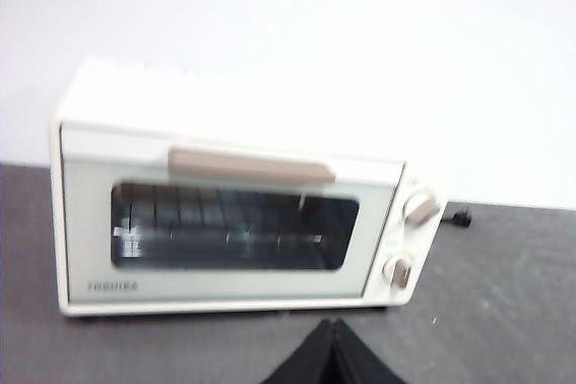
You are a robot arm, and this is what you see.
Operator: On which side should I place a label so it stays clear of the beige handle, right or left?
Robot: right
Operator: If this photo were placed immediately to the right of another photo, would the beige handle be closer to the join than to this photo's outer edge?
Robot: yes
